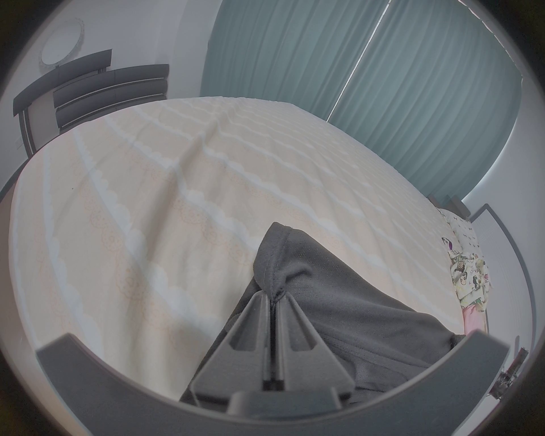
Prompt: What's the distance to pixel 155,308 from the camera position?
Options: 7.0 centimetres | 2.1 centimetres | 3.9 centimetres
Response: 7.0 centimetres

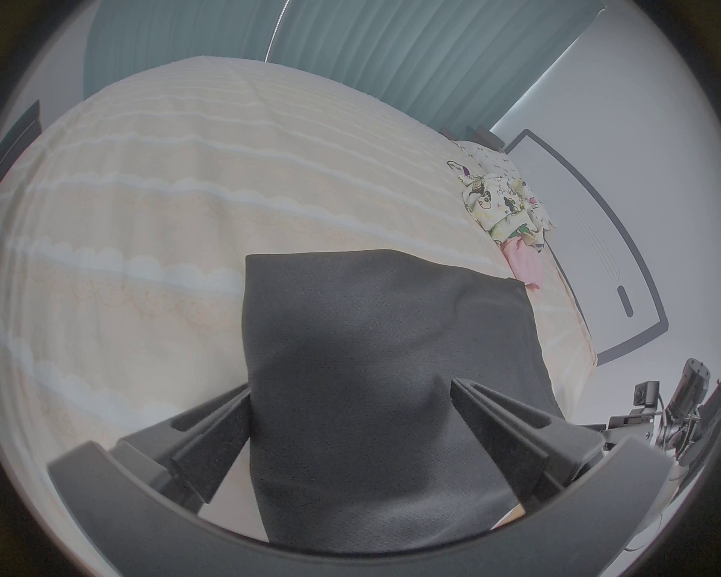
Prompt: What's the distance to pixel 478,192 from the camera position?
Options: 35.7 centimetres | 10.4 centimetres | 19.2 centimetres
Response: 35.7 centimetres

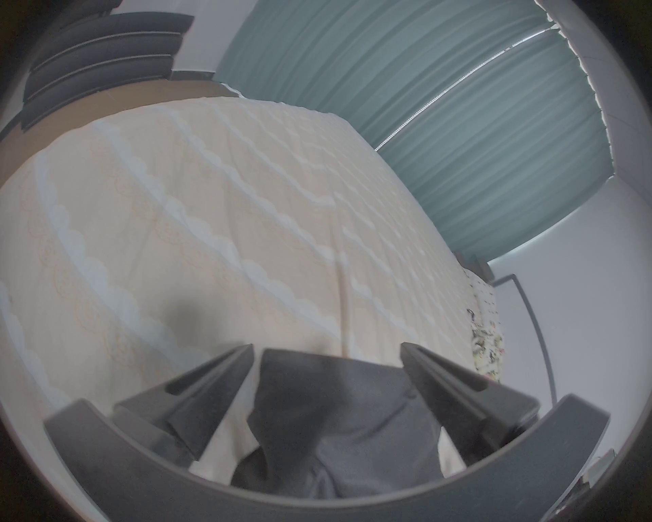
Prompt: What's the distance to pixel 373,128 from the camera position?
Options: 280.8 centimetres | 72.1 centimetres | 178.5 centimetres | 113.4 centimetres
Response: 113.4 centimetres

